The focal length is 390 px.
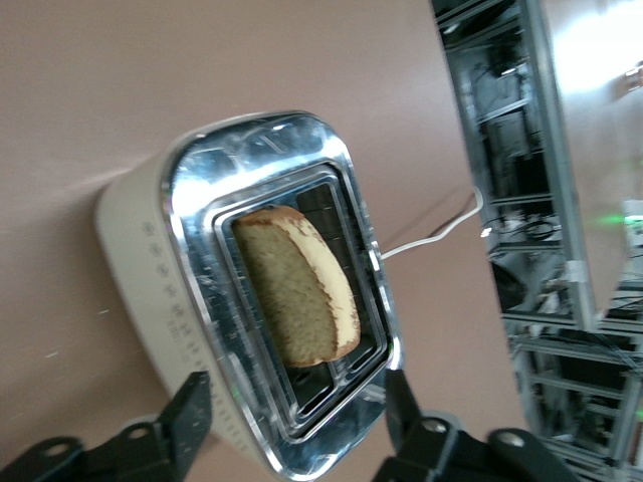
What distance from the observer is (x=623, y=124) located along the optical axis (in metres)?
1.720

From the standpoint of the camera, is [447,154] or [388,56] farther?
[447,154]

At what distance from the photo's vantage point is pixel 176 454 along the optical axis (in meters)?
0.117

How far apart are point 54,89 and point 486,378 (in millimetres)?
835

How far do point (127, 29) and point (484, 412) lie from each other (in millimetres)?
853

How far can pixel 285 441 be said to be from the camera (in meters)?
0.247

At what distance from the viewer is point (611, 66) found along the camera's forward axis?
161.6 centimetres

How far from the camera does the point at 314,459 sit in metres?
0.261

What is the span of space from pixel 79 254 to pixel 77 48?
7.03 inches

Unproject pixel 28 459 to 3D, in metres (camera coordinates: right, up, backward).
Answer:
(-0.075, -0.055, -0.098)

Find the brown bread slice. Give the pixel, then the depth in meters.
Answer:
(297, 286), 0.232 meters

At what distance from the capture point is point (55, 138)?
32.0cm

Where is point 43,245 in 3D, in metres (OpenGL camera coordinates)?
(-0.227, -0.002, -0.311)

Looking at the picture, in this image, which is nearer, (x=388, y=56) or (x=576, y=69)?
(x=388, y=56)

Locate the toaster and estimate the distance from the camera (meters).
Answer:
[191, 301], 0.216 meters

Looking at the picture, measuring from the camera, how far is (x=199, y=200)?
0.704 ft

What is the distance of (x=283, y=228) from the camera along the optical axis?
0.221 meters

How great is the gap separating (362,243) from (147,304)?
17.1 cm
